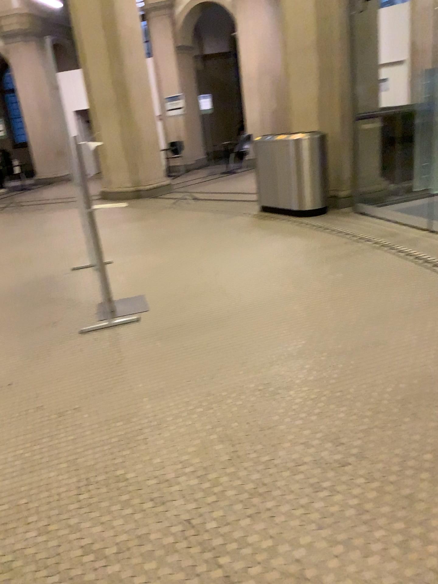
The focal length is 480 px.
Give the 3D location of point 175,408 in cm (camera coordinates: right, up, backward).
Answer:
(-22, -63, -247)

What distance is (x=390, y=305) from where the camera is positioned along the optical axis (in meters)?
3.37

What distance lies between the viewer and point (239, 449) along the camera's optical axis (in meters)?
2.10

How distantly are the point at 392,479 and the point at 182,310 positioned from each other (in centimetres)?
217

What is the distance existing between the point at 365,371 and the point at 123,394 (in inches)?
51.7

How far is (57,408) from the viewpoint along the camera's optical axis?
8.50ft

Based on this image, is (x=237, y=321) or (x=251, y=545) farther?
(x=237, y=321)

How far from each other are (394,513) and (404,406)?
67cm

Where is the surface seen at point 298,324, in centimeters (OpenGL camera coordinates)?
(54, -26, -326)

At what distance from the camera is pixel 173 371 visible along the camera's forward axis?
283 cm

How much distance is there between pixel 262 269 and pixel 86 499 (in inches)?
113

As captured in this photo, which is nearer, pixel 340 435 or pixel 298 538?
pixel 298 538

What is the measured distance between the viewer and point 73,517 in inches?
72.4

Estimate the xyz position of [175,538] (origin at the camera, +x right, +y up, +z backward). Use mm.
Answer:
(-149, -888, -1702)

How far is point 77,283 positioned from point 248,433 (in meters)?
3.01

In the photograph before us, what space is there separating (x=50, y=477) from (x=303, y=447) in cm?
109

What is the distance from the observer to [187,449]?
7.04 feet

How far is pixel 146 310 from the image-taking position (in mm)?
3791

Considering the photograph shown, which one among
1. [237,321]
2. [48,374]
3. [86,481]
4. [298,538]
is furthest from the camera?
[237,321]

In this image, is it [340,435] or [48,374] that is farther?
[48,374]

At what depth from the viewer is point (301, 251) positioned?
16.0 feet

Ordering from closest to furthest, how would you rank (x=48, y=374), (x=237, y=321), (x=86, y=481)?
(x=86, y=481) → (x=48, y=374) → (x=237, y=321)

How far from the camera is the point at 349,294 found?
12.0ft
